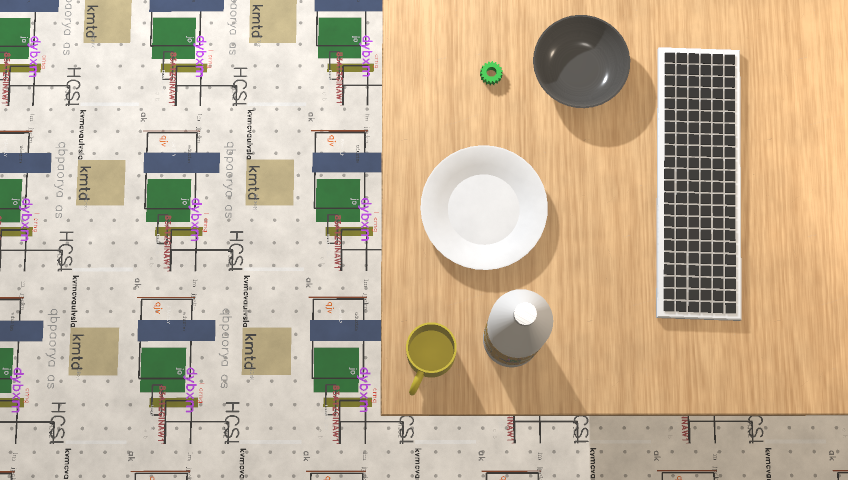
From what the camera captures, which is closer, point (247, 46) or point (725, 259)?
point (725, 259)

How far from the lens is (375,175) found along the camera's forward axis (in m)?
2.939

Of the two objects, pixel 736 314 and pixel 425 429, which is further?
pixel 425 429

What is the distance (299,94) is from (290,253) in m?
0.346

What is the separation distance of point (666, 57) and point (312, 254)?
992mm

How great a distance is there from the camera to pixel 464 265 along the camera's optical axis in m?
2.139

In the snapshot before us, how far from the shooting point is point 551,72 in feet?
7.249

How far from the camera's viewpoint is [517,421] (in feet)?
9.337

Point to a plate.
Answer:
[484,207]

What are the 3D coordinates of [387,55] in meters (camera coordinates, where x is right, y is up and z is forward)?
(-0.059, 0.296, 2.222)

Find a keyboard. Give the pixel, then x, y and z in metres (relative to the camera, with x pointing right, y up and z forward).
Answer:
(698, 184), at (0.429, 0.087, 2.166)

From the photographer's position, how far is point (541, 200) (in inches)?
85.03

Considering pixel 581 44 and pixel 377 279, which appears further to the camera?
pixel 377 279

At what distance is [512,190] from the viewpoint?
7.147 feet

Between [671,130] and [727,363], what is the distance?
37.4 cm

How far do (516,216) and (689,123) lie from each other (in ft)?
1.020

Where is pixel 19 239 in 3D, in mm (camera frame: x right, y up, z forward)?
(-852, 1, 2915)

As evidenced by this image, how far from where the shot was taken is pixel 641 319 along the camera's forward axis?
7.040ft

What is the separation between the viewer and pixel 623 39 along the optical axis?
218.2 cm
